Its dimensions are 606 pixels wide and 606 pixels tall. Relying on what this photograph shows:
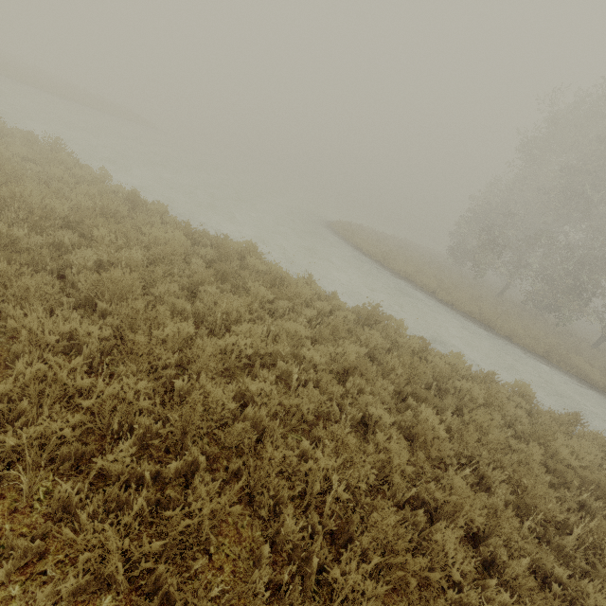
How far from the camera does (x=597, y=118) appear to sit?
791 inches

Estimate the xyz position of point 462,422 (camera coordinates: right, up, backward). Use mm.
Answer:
(2960, -2222, -5621)

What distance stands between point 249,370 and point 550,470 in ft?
18.9

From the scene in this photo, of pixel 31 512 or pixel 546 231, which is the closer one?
pixel 31 512

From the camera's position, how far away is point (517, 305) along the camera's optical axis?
78.8 feet

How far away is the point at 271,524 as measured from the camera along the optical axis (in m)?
2.92

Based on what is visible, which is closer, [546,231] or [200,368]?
[200,368]

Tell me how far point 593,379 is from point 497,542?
15307mm

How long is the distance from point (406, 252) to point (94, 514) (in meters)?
28.0

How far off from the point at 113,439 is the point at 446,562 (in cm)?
364

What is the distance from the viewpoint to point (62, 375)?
9.47 ft

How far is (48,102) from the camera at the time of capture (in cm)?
2247

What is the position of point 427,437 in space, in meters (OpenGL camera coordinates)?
(1.79, -1.94, -4.36)

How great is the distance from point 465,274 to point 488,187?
31.4 ft

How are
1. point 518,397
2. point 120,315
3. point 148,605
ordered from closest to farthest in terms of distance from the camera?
point 148,605 < point 120,315 < point 518,397

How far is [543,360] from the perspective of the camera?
47.7 feet

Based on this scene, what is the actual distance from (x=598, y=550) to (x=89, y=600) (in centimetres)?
606

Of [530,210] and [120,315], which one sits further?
[530,210]

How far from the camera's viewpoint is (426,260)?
1148 inches

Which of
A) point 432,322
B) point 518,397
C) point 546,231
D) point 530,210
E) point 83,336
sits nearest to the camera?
point 83,336

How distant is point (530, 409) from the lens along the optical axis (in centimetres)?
792

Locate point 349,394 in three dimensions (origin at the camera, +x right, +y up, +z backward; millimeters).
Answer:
(756, -1474, -4887)

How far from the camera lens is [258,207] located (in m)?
20.1
